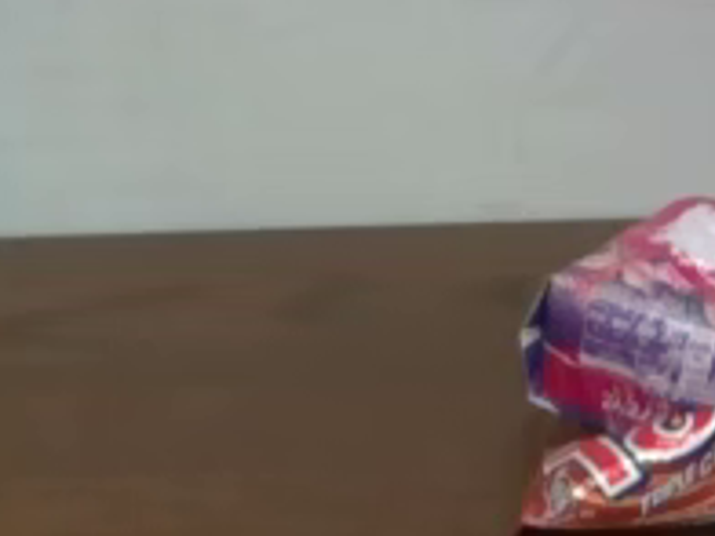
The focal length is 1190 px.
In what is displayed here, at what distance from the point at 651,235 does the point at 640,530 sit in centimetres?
11.2

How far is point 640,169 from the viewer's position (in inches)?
23.65

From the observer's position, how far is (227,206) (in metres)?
0.599

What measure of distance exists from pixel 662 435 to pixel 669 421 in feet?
0.045

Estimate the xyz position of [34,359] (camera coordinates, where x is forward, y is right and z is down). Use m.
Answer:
(0.490, -0.137, 0.038)

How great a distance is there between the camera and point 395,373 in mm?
474

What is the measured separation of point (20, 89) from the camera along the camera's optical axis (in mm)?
568

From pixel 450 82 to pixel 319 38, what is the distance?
6.6 centimetres

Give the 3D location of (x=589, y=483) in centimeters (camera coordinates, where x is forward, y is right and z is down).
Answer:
(36.3, 7.0, 6.6)

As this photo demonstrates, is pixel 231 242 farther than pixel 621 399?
Yes

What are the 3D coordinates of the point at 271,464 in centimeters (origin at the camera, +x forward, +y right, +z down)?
(41.8, -3.1, 7.1)

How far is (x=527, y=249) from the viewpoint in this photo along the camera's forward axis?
0.581 metres

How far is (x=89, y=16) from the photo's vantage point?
0.556 meters

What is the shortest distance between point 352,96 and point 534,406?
0.645ft

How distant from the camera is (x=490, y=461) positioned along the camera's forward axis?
0.419 m

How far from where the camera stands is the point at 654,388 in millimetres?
397

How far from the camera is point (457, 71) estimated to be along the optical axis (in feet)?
1.890

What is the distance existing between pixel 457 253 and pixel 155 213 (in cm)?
15.3

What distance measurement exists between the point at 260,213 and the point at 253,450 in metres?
0.200
